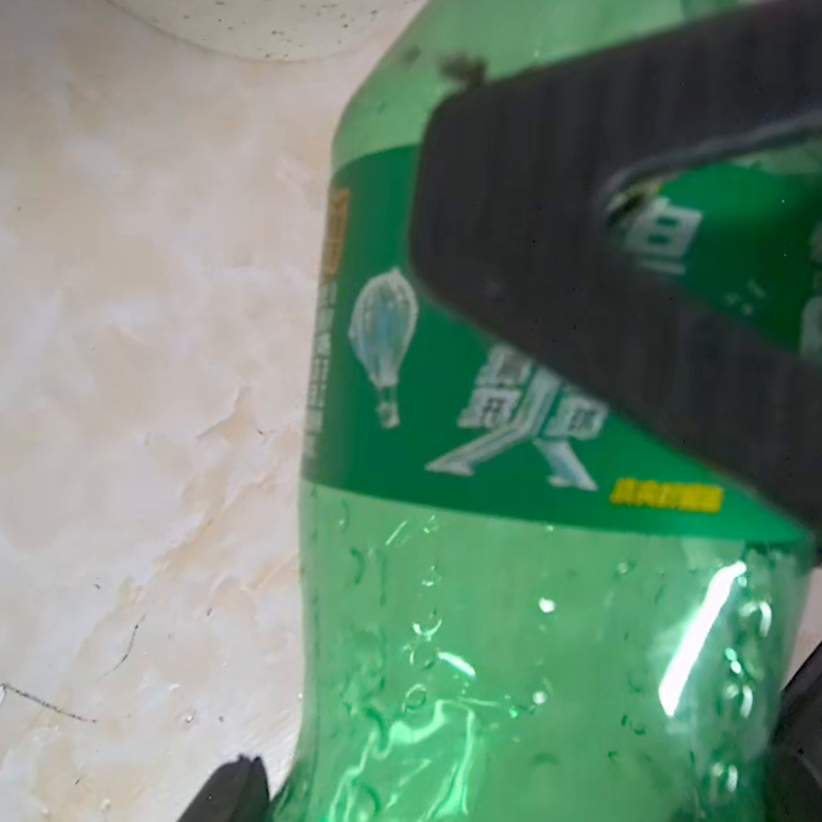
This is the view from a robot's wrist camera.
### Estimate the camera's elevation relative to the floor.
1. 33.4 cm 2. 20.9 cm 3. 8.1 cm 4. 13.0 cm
1

